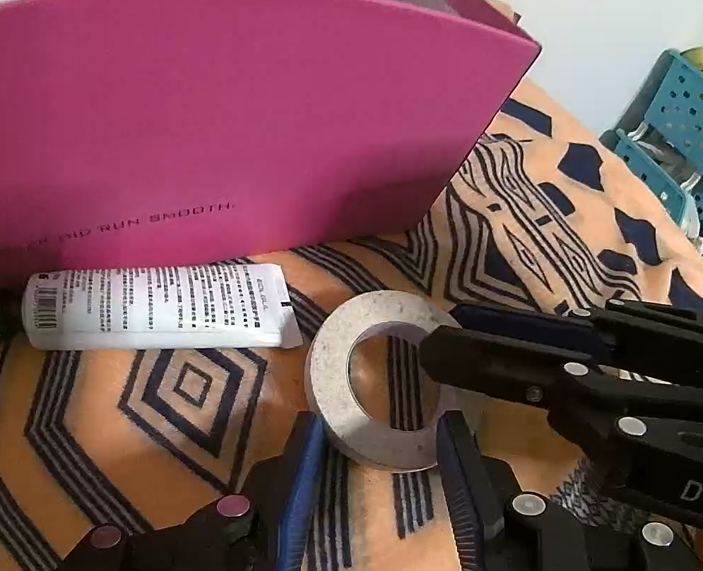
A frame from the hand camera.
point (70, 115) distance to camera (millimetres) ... 81
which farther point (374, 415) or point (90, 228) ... point (374, 415)
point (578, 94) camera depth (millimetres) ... 610
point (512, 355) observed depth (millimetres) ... 117
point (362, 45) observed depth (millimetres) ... 103
